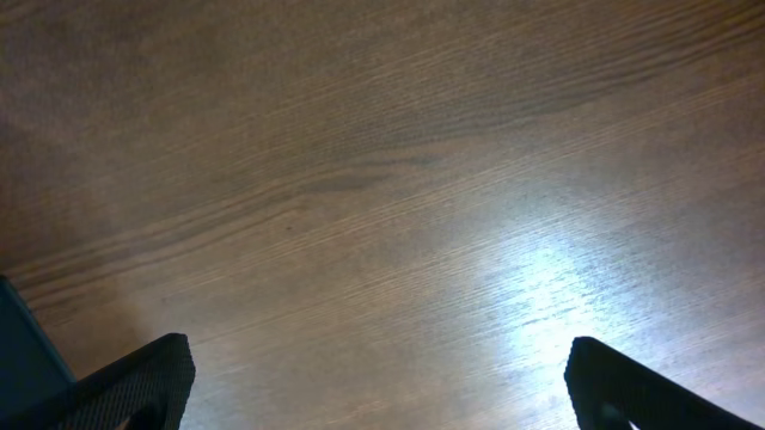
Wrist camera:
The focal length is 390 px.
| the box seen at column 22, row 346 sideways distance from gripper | 10.2 inches left |
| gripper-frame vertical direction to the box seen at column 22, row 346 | down |
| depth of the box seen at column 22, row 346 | 11.0 inches |
